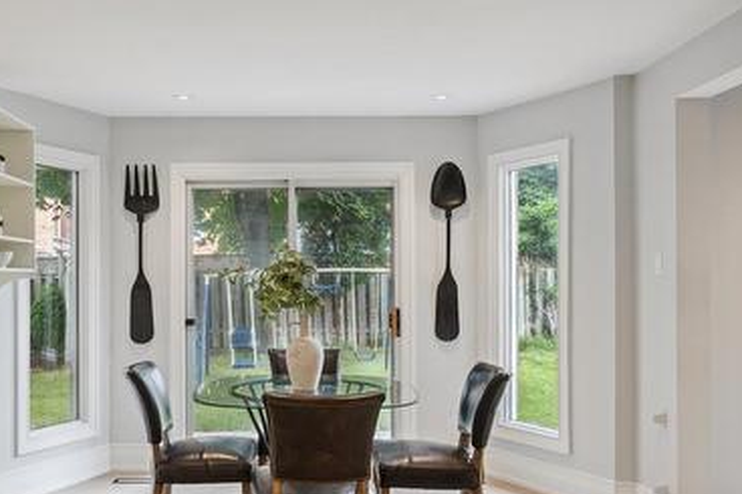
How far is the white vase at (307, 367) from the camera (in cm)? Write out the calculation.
Edge pixels: (305, 335), (305, 392)
Physical size ≈ 27.7 cm
Size in the image = 392 - 335 = 57 px
Focal length ≈ 700 px
Distance = focal length * physical size / size in the image = 700 * 27.7 / 57 = 340.2 cm
